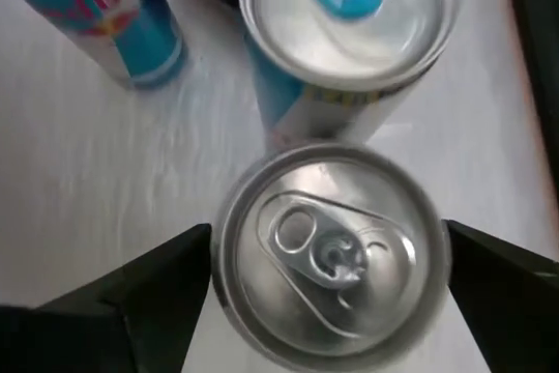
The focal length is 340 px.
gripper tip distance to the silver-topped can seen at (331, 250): 0.023 m
